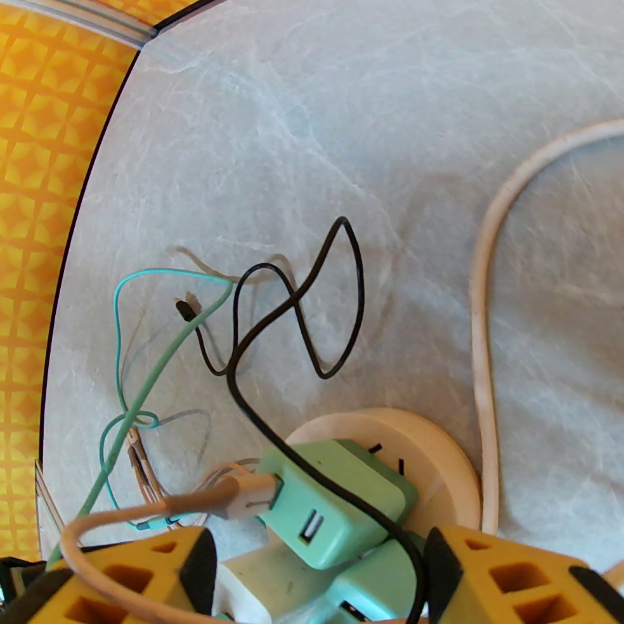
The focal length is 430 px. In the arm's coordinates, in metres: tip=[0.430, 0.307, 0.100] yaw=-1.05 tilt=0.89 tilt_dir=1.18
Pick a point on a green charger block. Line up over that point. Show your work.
Green charger block: pixel (326, 530)
Spot straight below the gripper: (385, 505)
Offset right in the image ≈ -0.013 m
Offset up in the image ≈ -0.006 m
Image right, in the arm's axes = (cos(yaw), sin(yaw)) = (cos(-1.05), sin(-1.05)) = (0.498, -0.867)
Image up, in the arm's axes = (-sin(yaw), cos(yaw)) = (0.867, 0.498)
Move = offset right * image right + offset up * image up = -0.013 * (0.498, -0.867) + (-0.006) * (0.867, 0.498) = (-0.012, 0.008) m
New position = tip + move = (0.430, 0.307) + (-0.012, 0.008) = (0.418, 0.315) m
Distance to move = sqrt((-0.012)^2 + 0.008^2) = 0.014 m
Already lined up (within 0.02 m)? 0.014 < 0.02, so yes
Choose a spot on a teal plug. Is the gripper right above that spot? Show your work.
Teal plug: pixel (377, 588)
Spot straight below the gripper: (385, 505)
Offset right in the image ≈ 0.001 m
Offset up in the image ≈ -0.026 m
Image right, in the arm's axes = (cos(yaw), sin(yaw)) = (cos(-1.05), sin(-1.05)) = (0.498, -0.867)
Image up, in the arm's axes = (-sin(yaw), cos(yaw)) = (0.867, 0.498)
Move = offset right * image right + offset up * image up = 0.001 * (0.498, -0.867) + (-0.026) * (0.867, 0.498) = (-0.022, -0.014) m
New position = tip + move = (0.430, 0.307) + (-0.022, -0.014) = (0.408, 0.293) m
Distance to move = sqrt((-0.022)^2 + (-0.014)^2) = 0.026 m
Lined up (within 0.02 m)? 0.026 >= 0.02, so no
